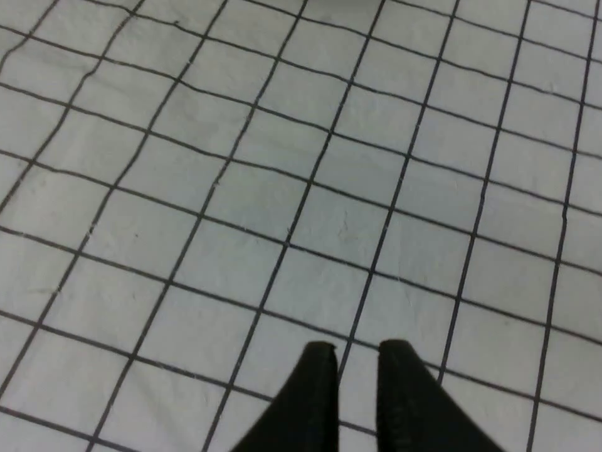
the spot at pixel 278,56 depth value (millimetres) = 359
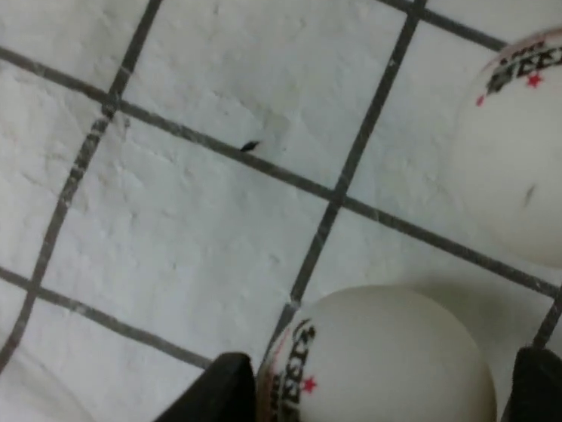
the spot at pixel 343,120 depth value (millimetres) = 134
